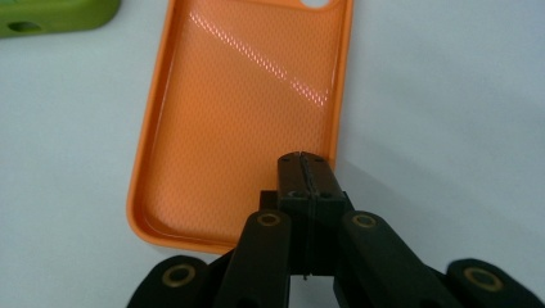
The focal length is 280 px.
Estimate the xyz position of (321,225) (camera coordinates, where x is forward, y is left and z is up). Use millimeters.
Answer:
(71, -13, -18)

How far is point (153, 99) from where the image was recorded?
11.4 cm

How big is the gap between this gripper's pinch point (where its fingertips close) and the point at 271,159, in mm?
10

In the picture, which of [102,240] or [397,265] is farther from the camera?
[102,240]

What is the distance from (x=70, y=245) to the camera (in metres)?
0.108

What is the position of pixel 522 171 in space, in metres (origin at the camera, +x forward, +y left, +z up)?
(0.112, -0.101, -0.007)

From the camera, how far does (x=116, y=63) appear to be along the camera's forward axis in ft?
0.391

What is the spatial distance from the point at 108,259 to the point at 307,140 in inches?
3.57

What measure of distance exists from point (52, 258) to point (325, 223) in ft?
0.352

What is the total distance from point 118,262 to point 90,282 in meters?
0.013

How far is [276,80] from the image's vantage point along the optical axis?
4.64 inches

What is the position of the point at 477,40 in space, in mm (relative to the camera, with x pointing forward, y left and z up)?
(121, -89, 50)

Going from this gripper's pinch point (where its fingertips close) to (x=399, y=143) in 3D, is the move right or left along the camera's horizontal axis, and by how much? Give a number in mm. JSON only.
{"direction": "right", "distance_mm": 43}

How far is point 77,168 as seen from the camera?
4.42 inches

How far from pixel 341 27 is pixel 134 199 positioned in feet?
0.367

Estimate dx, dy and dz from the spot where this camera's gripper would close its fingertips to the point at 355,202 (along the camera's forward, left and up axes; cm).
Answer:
(-0.1, -2.4, -1.3)

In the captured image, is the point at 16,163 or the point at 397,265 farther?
the point at 16,163

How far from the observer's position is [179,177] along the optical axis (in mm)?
112

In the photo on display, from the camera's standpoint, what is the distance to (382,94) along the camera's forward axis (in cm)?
11.8

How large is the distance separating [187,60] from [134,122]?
0.034 metres

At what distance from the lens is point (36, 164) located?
0.112 metres

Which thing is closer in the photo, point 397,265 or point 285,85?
point 397,265

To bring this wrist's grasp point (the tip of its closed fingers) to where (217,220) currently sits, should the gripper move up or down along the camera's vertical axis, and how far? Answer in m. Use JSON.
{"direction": "down", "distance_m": 0.019}

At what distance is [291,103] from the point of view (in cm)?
11.6

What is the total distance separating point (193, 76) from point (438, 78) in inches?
4.11
